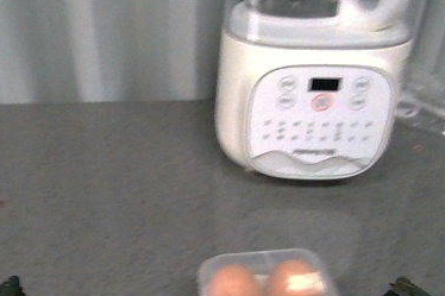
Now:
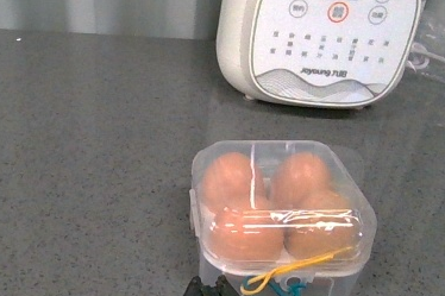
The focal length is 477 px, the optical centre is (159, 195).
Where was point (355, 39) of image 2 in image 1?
[339, 124]
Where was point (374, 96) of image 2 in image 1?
[362, 168]
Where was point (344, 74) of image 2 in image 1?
[332, 152]
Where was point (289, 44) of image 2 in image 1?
[280, 131]
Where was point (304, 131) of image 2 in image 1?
[300, 204]
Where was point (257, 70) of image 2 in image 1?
[253, 153]
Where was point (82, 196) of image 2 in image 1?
[106, 295]
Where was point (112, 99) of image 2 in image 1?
[125, 181]
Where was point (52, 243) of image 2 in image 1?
out of view
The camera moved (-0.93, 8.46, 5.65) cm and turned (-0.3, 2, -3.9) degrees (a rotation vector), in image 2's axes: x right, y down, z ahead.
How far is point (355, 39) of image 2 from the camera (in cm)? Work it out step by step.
In image 1: (339, 124)
Lens distortion: small
Without the rotation = (339, 124) rotated by (0.3, -2, 3.9) degrees = (325, 134)
Parallax in y = 134 - 39 = 95 px
Pixels from centre = 134 - 195 = -61 px
Depth = (focal length * move down - pixels from centre * move ahead) / parallax = (477 * 8.46 - (-61) * 5.65) / 95 = (4035.42 - (-344.65)) / 95 = 4380.07 / 95 = 46.1 cm
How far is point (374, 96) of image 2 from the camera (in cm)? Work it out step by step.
In image 1: (362, 168)
Lens distortion: small
Without the rotation = (362, 168) rotated by (0.3, -2, 3.9) degrees = (344, 179)
Parallax in y = 179 - 96 = 83 px
Pixels from centre = 179 - 195 = -16 px
Depth = (focal length * move down - pixels from centre * move ahead) / parallax = (477 * 8.46 - (-16) * 5.65) / 83 = (4035.42 - (-90.4)) / 83 = 4125.82 / 83 = 49.7 cm
